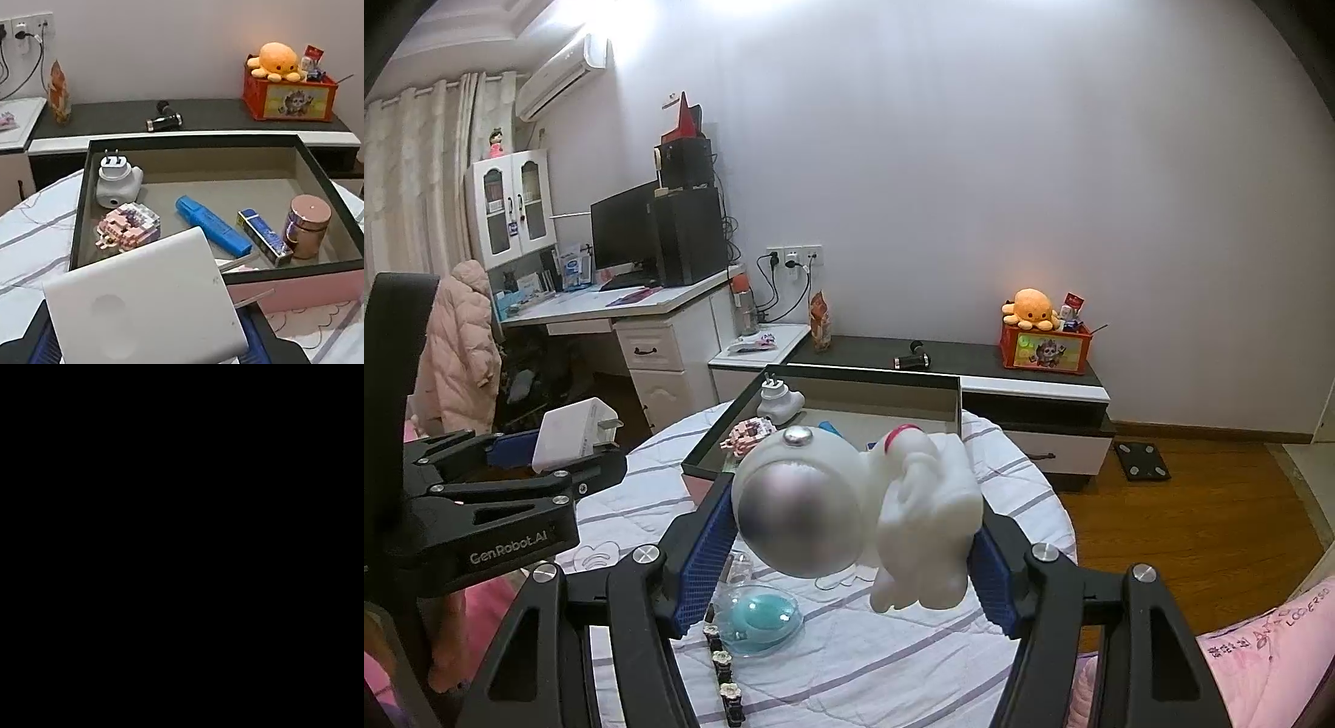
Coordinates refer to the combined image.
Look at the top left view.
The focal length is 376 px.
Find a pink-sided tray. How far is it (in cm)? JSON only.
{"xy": [307, 290], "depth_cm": 31.0}
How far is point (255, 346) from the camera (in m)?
0.09
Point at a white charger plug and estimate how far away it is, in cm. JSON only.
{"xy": [115, 184], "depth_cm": 42.4}
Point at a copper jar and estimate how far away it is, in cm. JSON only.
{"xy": [307, 224], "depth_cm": 34.3}
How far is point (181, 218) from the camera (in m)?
0.43
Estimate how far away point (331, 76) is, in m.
1.40
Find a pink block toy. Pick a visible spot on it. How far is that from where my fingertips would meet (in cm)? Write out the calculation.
Where the fingertips would meet: at (145, 308), depth ~ 13.1 cm
Pink block toy: at (128, 227), depth ~ 34.0 cm
Ahead = object depth - fingertip depth = 34.0 - 13.1 = 20.9 cm
Right of the fingertips ~ -1.6 cm
Down from the fingertips ~ -1.9 cm
Distance = sqrt(ahead**2 + right**2 + down**2) = sqrt(20.9**2 + (-1.6)**2 + (-1.9)**2) = 21.0 cm
